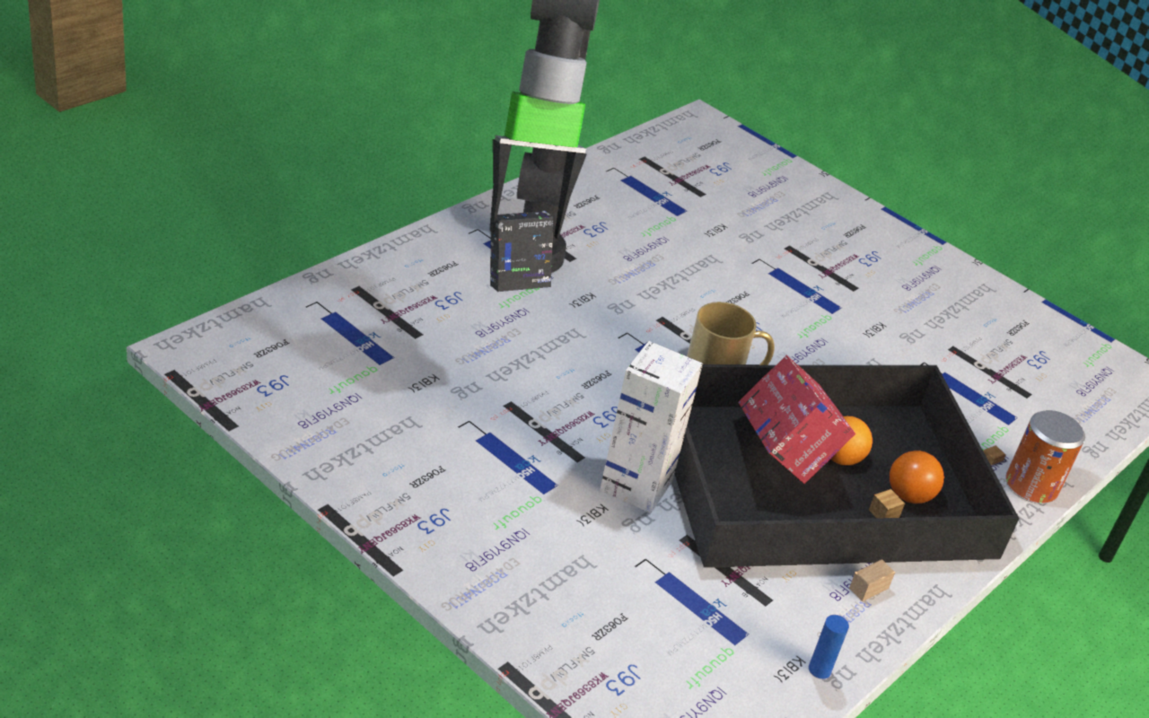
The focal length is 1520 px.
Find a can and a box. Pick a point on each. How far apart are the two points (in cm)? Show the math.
Can: at (1045, 456), depth: about 200.4 cm
Box: at (521, 251), depth: about 189.3 cm
Difference in the image plane: about 73.3 cm
Depth difference = 200.4 - 189.3 = 11.1 cm
Straight-line distance = sqrt(difference in the image plane^2 + depth difference^2) = sqrt(73.3^2 + 11.1^2) = 74.1 cm
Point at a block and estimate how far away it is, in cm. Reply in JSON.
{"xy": [995, 454], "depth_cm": 210.3}
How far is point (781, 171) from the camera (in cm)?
263.5
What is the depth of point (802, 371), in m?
2.045
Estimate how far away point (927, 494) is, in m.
1.982
